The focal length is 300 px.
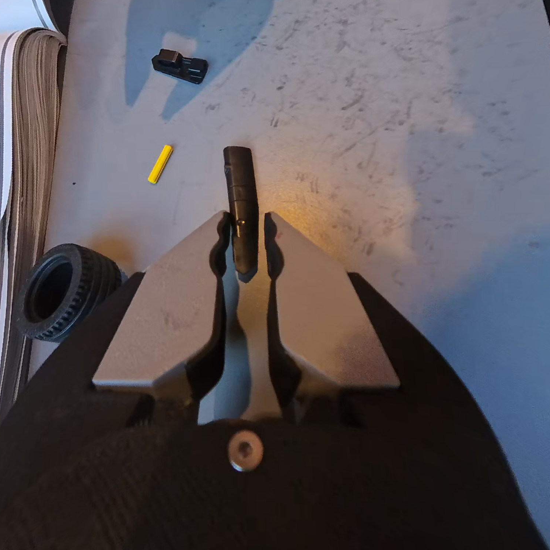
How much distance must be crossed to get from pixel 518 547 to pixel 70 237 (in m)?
0.192

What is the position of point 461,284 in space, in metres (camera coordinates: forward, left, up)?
(0.146, -0.084, -0.003)

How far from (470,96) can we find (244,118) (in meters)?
0.121

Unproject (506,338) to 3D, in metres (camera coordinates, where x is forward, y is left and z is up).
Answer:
(0.142, -0.098, -0.026)

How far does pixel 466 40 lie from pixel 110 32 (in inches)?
8.63

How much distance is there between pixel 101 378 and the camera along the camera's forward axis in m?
0.064

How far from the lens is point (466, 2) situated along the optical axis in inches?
6.52

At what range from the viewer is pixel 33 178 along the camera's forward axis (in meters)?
0.147

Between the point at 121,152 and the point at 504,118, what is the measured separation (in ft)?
0.683

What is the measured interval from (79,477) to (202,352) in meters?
0.030

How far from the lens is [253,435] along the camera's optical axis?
0.182ft

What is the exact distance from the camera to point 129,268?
0.498ft

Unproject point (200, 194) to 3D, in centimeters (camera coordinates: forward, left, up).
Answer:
(15.6, 4.2, 4.5)

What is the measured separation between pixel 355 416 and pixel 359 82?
0.560ft

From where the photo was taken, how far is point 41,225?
0.497ft

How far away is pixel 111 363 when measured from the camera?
67 mm

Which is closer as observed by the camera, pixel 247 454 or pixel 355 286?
pixel 247 454

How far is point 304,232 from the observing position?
151 millimetres

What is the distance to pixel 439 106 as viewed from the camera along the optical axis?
0.158 metres

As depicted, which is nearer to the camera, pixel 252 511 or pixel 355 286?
pixel 252 511
